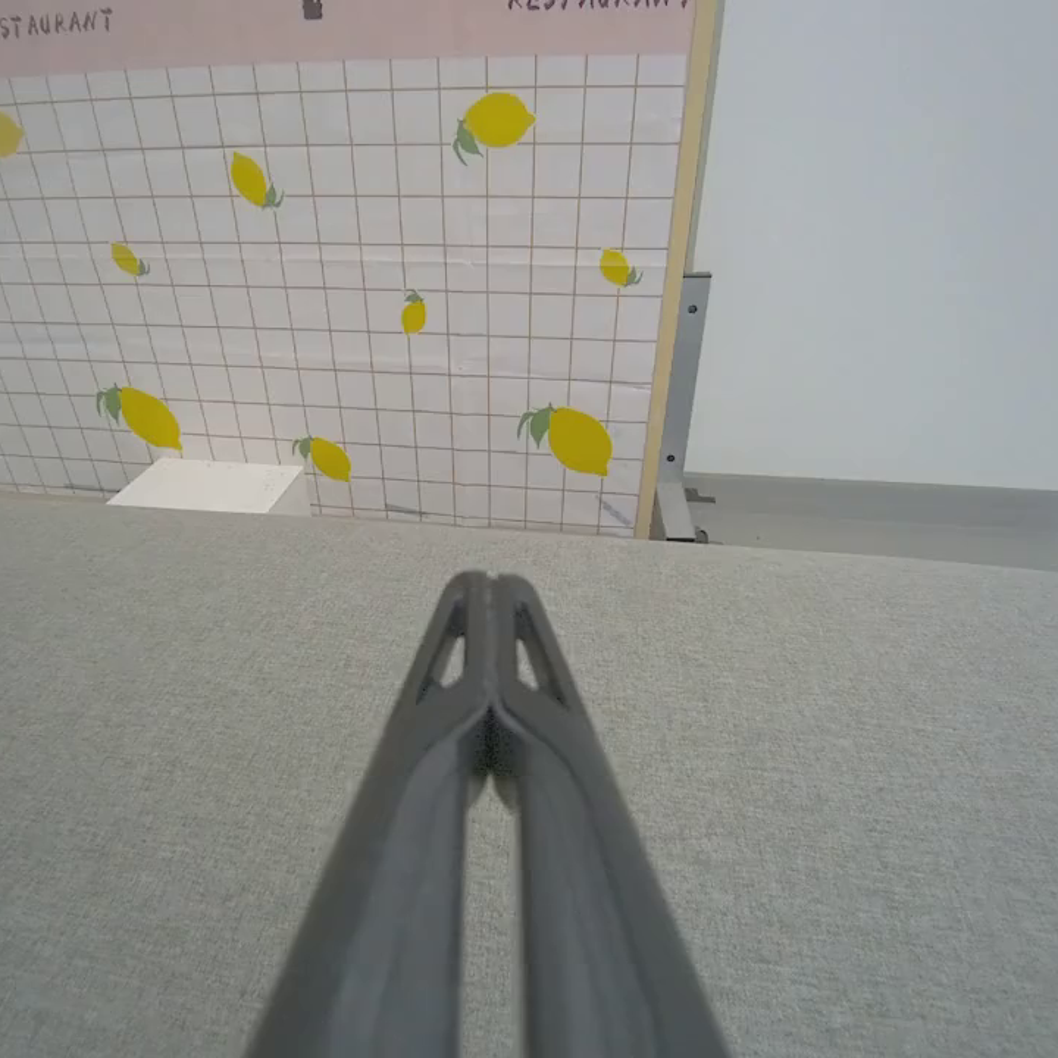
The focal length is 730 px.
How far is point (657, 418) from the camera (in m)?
0.883
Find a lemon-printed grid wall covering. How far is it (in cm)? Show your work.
Location: (250, 259)
Endpoints: (184, 68), (184, 456)
Apparent size = 456 - 68 = 388 px
Physical size ≈ 48.0 cm
Distance = focal length * physical size / apparent size = 730 * 48.0 / 388 = 90.3 cm
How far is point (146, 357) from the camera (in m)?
0.965
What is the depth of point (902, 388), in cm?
99.3
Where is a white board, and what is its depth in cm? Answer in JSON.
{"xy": [1054, 200], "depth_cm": 84.6}
